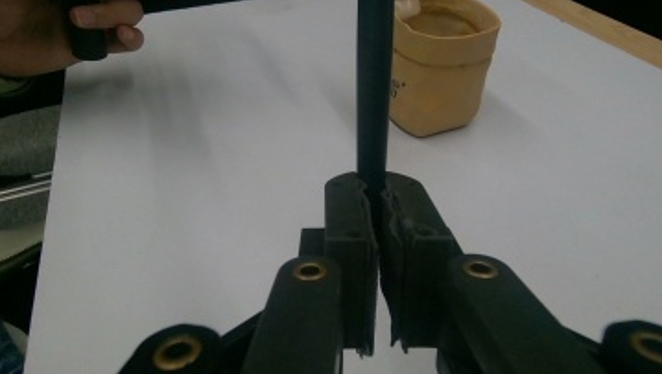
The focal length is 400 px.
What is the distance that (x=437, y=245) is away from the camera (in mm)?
74

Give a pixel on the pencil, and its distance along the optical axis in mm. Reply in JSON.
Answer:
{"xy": [373, 70], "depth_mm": 76}

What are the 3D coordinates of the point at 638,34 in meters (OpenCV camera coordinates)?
(0.349, -0.174, 0.445)

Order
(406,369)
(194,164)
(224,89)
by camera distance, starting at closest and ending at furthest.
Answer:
(406,369), (194,164), (224,89)

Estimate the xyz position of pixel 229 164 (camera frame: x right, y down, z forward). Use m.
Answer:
(-0.069, -0.015, 0.273)

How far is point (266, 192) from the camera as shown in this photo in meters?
0.254

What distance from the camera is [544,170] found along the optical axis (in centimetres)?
26.4

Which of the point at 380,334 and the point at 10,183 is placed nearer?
the point at 380,334

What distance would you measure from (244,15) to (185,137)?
22.3 centimetres

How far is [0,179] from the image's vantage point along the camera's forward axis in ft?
4.114

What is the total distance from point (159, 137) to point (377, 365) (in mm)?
221

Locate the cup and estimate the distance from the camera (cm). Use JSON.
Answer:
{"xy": [443, 61], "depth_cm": 24.6}

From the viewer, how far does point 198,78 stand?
35.4cm

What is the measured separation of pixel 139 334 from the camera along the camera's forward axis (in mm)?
189

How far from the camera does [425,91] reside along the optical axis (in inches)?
10.33

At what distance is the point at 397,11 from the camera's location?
0.854ft

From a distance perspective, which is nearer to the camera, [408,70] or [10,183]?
[408,70]

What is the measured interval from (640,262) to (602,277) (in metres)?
0.027

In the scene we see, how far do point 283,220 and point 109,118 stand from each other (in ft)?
0.590
